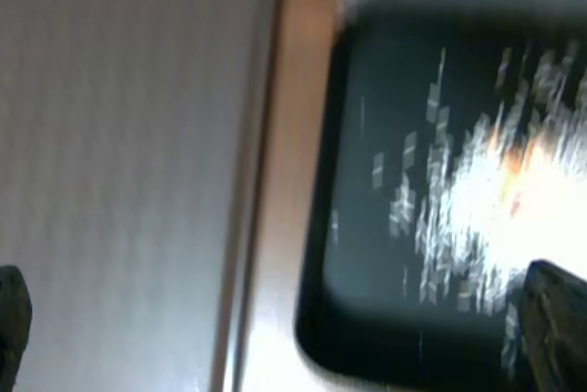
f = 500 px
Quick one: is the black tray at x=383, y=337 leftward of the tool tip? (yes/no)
no
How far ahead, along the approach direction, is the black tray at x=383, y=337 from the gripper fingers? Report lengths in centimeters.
About 12.6 centimeters along the axis.
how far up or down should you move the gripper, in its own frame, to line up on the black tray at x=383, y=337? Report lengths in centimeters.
You'd move 14.5 centimeters down.
